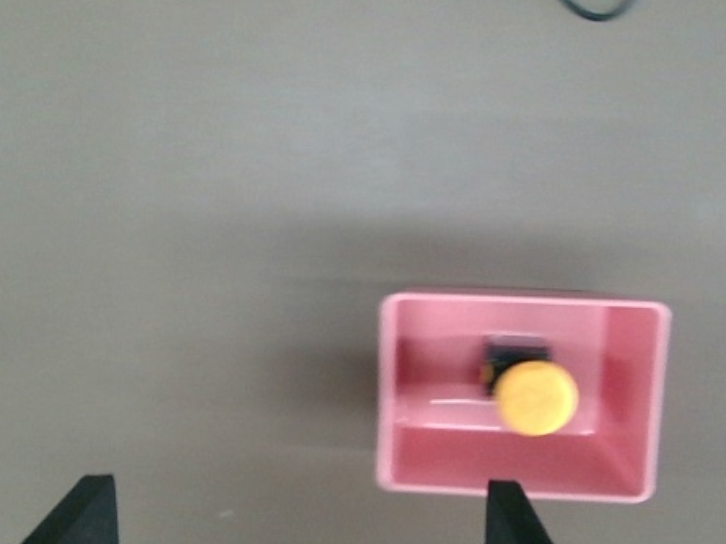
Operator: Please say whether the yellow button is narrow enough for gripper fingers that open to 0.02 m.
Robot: no
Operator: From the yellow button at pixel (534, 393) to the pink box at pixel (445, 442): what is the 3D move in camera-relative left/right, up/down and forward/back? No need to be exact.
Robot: 0.03 m to the left; 0.05 m down; 0.07 m forward
